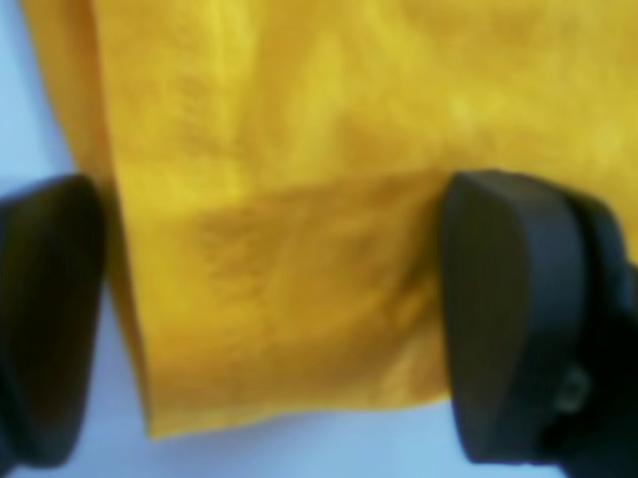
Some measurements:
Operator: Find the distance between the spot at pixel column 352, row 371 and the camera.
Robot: Depth: 110 millimeters.
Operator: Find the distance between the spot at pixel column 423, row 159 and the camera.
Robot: Depth: 111 millimeters.
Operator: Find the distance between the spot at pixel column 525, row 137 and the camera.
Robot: Depth: 114 millimeters.
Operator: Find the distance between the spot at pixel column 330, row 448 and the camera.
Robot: Depth: 127 millimeters.
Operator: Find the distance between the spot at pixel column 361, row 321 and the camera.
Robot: Depth: 110 millimeters.
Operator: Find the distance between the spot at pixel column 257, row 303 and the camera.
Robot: Depth: 107 millimeters.
